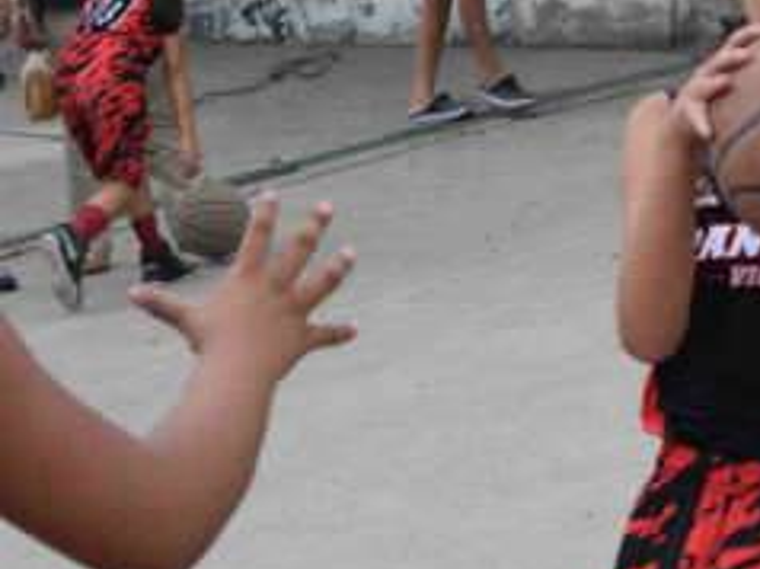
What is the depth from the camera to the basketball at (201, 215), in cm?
1320.3
